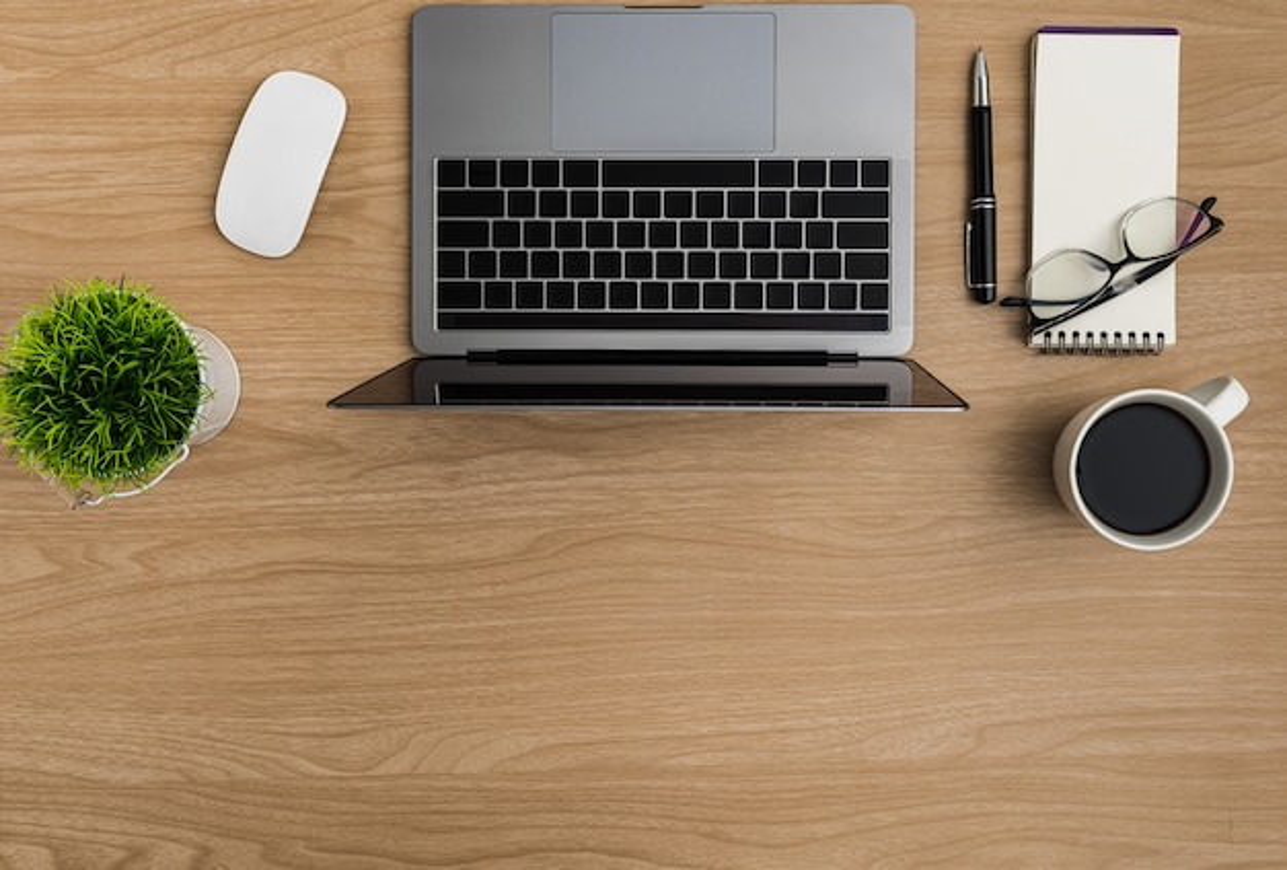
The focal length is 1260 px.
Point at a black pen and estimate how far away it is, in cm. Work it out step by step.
Position in the image: (981, 194)
Opposite edges: (981, 50), (983, 303)
Apparent size = √((983 − 981)² + (303 − 50)²) = 253 px
True size ≈ 15.0 cm
Depth = focal length × true size / apparent size = 1260 × 15.0 / 253 = 74.7 cm
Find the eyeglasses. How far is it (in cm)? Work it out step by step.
Position in the image: (1107, 278)
Opposite edges: (1006, 305), (1214, 206)
Apparent size = √((1214 − 1006)² + (305 − 206)²) = 230 px
True size ≈ 13.5 cm
Depth = focal length × true size / apparent size = 1260 × 13.5 / 230 = 74.0 cm
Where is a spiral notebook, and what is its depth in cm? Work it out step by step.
Position in the image: (1102, 167)
Opposite edges: (1102, 31), (1111, 352)
Apparent size = √((1111 − 1102)² + (352 − 31)²) = 321 px
True size ≈ 19.0 cm
Depth = focal length × true size / apparent size = 1260 × 19.0 / 321 = 74.6 cm
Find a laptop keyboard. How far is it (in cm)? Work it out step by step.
Position in the image: (663, 245)
Opposite edges: (436, 245), (889, 245)
Apparent size = 889 − 436 = 453 px
True size ≈ 26.6 cm
Depth = focal length × true size / apparent size = 1260 × 26.6 / 453 = 74.0 cm
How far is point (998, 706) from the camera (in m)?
0.758
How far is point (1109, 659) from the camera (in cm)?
75.6
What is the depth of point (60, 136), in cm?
76.2
